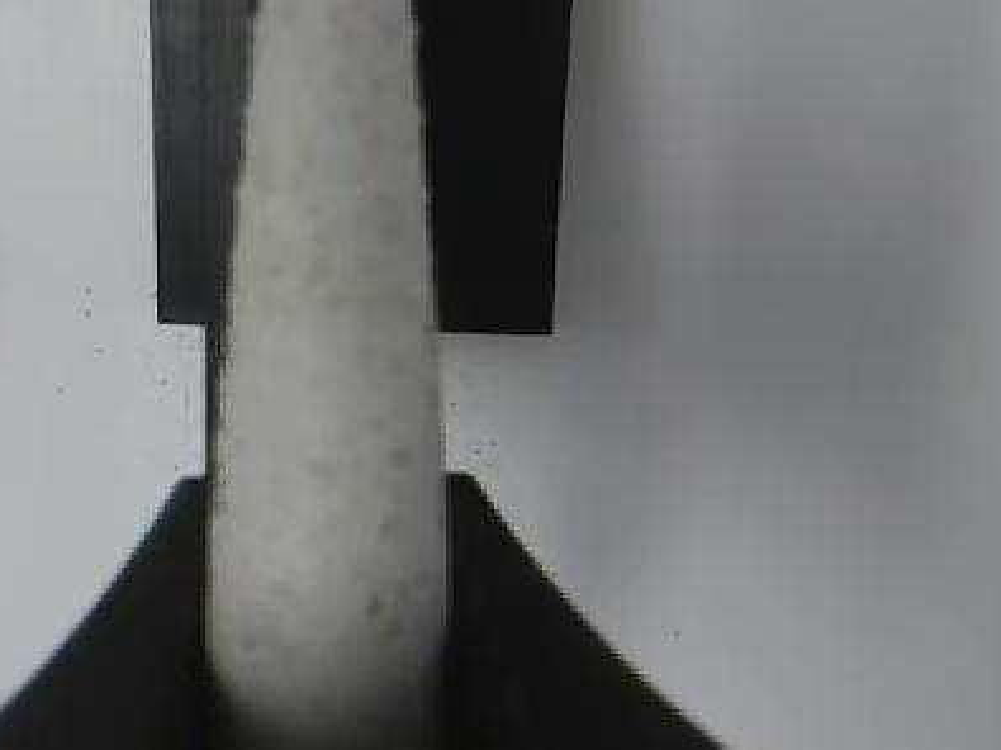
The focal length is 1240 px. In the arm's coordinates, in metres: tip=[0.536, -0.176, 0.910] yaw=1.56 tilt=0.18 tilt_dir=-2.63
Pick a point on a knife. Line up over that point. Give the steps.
Knife: pixel (318, 239)
Where the gripper would land: (330, 577)
Gap right in the image ≈ 0.000 m
Gap up in the image ≈ 0.036 m
Image right, in the arm's axes = (cos(yaw), sin(yaw)) = (cos(1.56), sin(1.56)) = (0.011, 1.000)
Image up, in the arm's axes = (-sin(yaw), cos(yaw)) = (-1.000, 0.011)
Move = gap right × image right + gap up × image up = 0.000 × (0.011, 1.000) + 0.036 × (-1.000, 0.011) = (-0.036, 0.000) m
New position = tip + move = (0.536, -0.176) + (-0.036, 0.000) = (0.500, -0.176) m
Length of the move = √((-0.036)² + 0.000²) = 0.036 m
Lined up before moving (within 0.02 m)? 0.036 ≥ 0.02, so no
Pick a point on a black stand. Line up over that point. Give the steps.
Black stand: pixel (495, 135)
Where the gripper would land: (330, 577)
Gap right in the image ≈ 0.022 m
Gap up in the image ≈ 0.026 m
Image right, in the arm's axes = (cos(yaw), sin(yaw)) = (cos(1.56), sin(1.56)) = (0.011, 1.000)
Image up, in the arm's axes = (-sin(yaw), cos(yaw)) = (-1.000, 0.011)
Move = gap right × image right + gap up × image up = 0.022 × (0.011, 1.000) + 0.026 × (-1.000, 0.011) = (-0.026, 0.022) m
New position = tip + move = (0.536, -0.176) + (-0.026, 0.022) = (0.510, -0.154) m
Length of the move = √((-0.026)² + 0.022²) = 0.034 m
Lined up before moving (within 0.02 m)? 0.034 ≥ 0.02, so no
